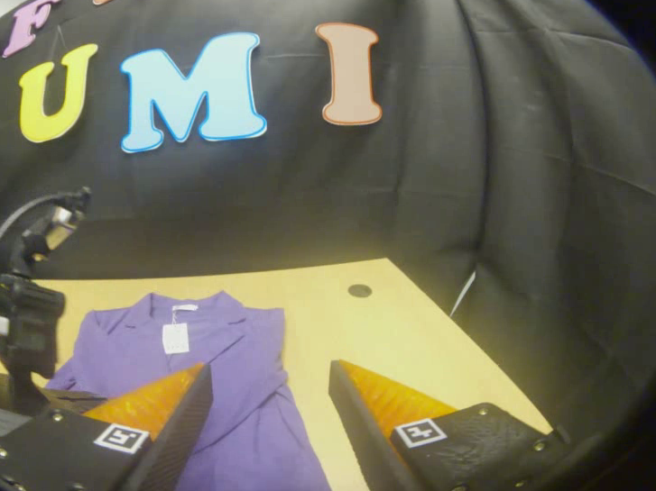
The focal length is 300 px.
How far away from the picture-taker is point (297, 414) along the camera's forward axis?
300 millimetres

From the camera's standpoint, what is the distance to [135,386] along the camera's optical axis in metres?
0.28

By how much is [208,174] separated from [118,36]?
0.50 metres

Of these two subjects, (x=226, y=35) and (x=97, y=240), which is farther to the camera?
(x=97, y=240)

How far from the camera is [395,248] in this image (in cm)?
79.1

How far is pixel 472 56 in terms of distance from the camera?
533mm

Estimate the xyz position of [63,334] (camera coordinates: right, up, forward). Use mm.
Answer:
(-483, -206, 350)

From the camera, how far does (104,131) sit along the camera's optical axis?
475 millimetres

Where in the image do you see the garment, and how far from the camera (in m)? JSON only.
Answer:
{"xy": [240, 435], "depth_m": 0.249}

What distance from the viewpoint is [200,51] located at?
0.46 meters

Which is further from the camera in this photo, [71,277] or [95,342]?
[71,277]

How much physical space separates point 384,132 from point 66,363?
2.807ft

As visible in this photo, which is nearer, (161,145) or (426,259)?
(161,145)

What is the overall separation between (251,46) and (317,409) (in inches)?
30.69

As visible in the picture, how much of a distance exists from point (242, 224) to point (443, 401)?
582 mm

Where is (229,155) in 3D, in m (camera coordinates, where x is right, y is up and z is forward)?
(-0.211, 0.228, 0.583)

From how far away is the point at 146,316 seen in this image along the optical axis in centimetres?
43.5

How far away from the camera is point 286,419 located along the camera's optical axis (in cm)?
29.1
